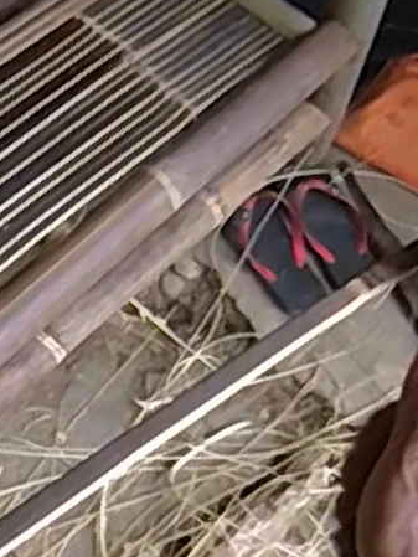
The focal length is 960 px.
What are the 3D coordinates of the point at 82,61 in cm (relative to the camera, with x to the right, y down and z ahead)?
(-16.9, -28.7, 130.3)

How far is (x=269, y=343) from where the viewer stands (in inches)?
58.67

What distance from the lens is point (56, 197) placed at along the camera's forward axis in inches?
47.04

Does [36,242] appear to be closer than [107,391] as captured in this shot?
Yes

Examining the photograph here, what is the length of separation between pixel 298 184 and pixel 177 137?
332mm

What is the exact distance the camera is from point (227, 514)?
129.2cm

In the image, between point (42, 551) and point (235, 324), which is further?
point (235, 324)

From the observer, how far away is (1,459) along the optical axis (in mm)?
1330

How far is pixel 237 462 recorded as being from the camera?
4.496 feet

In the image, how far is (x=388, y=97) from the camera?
1.59 m

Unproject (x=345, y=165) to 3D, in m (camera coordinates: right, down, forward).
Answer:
(0.214, -0.176, 1.578)

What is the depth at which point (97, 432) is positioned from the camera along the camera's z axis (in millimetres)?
1404

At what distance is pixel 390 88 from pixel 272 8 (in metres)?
0.31

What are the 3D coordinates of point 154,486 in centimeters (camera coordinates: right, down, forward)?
(-7.7, 29.6, 134.6)

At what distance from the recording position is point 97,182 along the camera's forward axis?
1.21 metres

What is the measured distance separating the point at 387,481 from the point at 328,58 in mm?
1001

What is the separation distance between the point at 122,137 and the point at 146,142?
3.3cm

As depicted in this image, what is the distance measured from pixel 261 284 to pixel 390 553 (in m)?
1.09

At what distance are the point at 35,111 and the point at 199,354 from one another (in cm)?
45.0

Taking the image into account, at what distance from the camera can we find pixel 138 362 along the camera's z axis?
4.785 feet

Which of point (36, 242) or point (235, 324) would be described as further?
point (235, 324)
